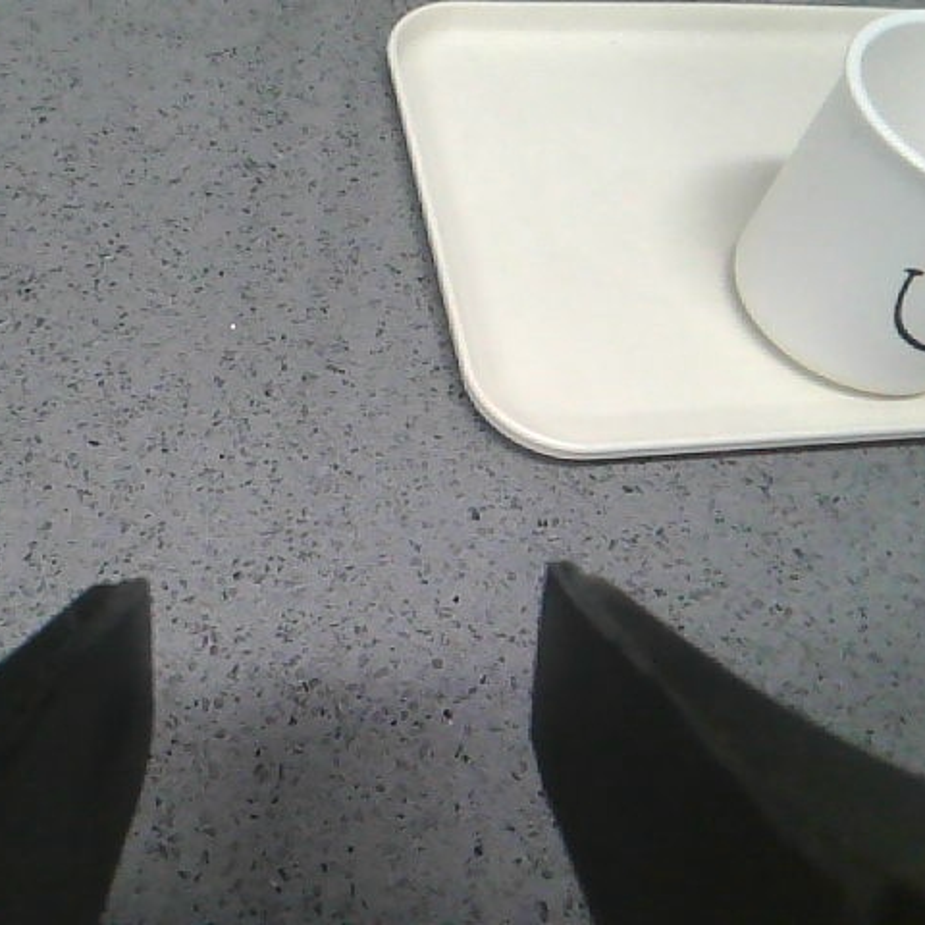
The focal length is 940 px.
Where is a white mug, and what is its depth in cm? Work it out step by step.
Position in the image: (848, 255)
Edges: (847, 54), (847, 384)
Size in pixels = 384 − 54 = 330 px
Actual size ≈ 10.4 cm
Depth = focal length × actual size ÷ size in pixels = 940 × 10.4 ÷ 330 = 29.6 cm
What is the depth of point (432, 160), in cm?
36.0
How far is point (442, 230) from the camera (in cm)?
34.1
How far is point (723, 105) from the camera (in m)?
0.396
